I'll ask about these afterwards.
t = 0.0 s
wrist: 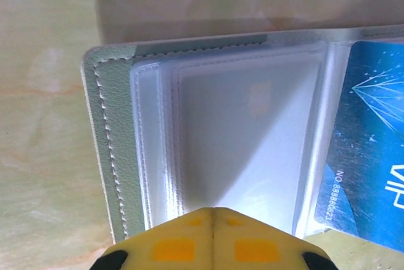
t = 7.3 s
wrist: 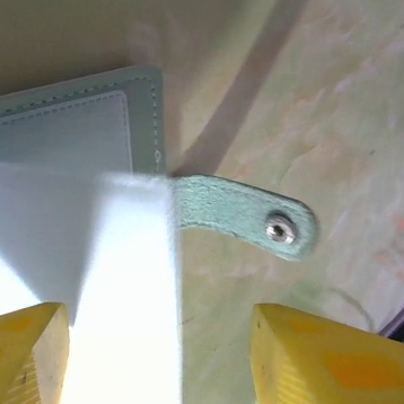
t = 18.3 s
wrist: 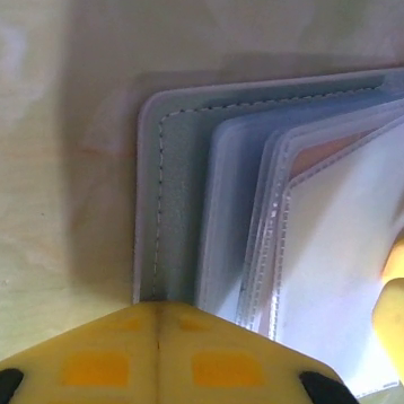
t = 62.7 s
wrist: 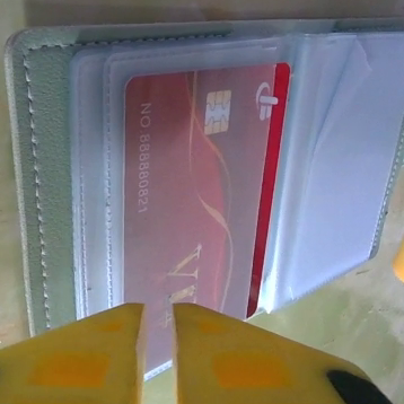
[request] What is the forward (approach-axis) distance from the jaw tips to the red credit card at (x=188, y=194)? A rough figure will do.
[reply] Around 26 mm to go.
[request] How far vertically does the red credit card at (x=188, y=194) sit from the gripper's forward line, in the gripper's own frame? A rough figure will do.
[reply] Roughly 9 mm up.
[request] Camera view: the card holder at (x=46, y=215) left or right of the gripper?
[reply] I'm going with left.
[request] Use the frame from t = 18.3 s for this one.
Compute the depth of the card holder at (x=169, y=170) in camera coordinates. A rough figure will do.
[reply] About 80 mm.
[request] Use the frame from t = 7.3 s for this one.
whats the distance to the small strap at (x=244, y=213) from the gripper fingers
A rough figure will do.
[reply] I'd put it at 62 mm.
